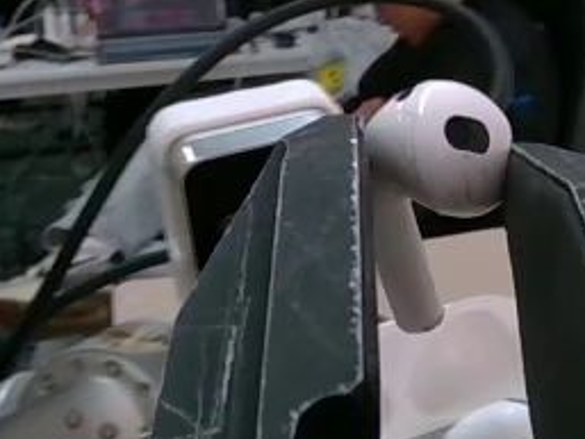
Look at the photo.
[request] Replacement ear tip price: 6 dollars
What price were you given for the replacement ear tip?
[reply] The replacement ear tip costs 6 dollars.
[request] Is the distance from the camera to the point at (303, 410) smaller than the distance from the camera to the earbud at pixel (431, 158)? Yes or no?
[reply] Yes.
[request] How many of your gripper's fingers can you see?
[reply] Two fingers
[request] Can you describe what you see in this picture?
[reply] A white wireless earbud is held between dark, scuffed gripper fingers, with a white-framed object with a dark face behind them and a cluttered workspace in the background.
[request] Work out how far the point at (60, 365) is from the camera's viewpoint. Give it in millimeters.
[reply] 299 mm.
